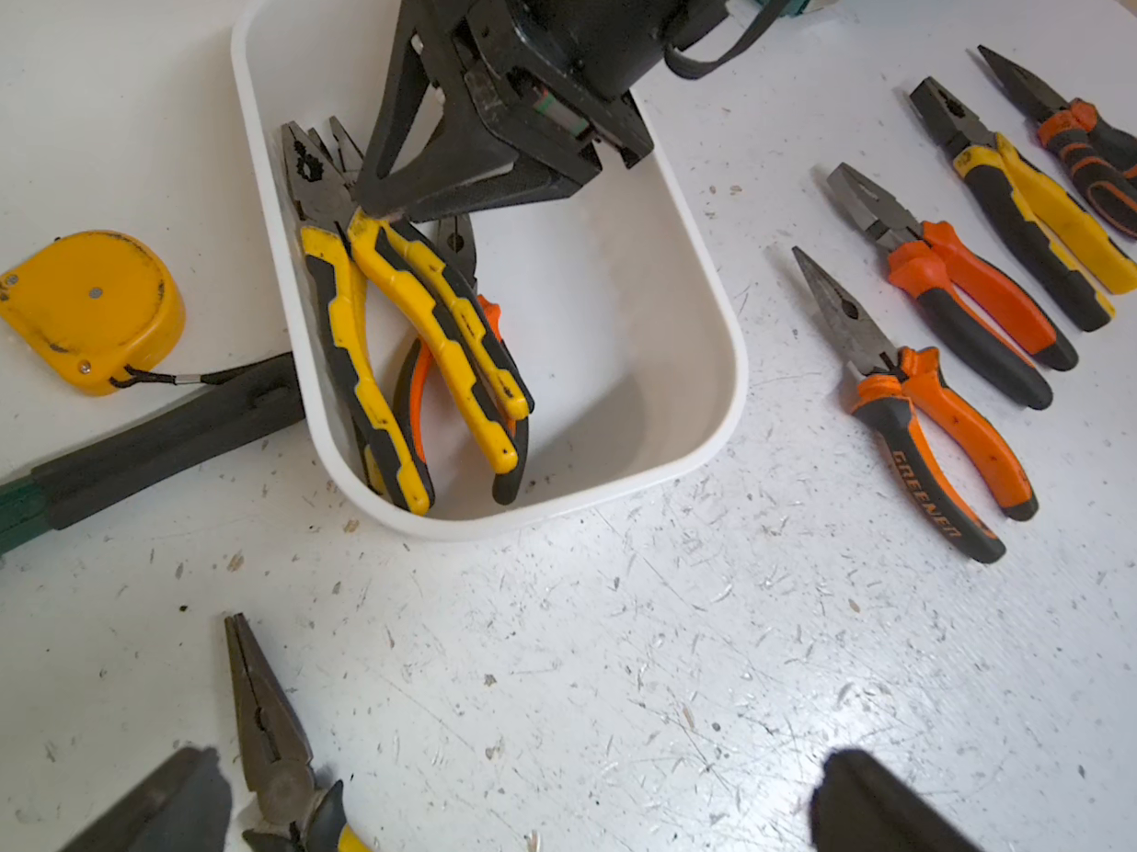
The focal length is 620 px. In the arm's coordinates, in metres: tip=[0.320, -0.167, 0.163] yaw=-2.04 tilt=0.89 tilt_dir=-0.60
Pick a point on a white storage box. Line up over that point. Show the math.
White storage box: at (621, 332)
Where the gripper would land: (463, 740)
Error right in the image ≈ 0.071 m
Error up in the image ≈ 0.170 m
Image right, in the arm's axes = (cos(yaw), sin(yaw)) = (cos(-2.04), sin(-2.04)) = (-0.452, -0.892)
Image up, in the arm's axes = (-sin(yaw), cos(yaw)) = (0.892, -0.452)
Move = error right × image right + error up × image up = 0.071 × (-0.452, -0.892) + 0.170 × (0.892, -0.452) = (0.120, -0.140) m
Target = tip + move = (0.320, -0.167) + (0.120, -0.140) = (0.440, -0.307) m
Length of the move = √(0.120² + (-0.140)²) = 0.184 m
Lined up to begin with (within 0.02 m)? 0.184 ≥ 0.02, so no
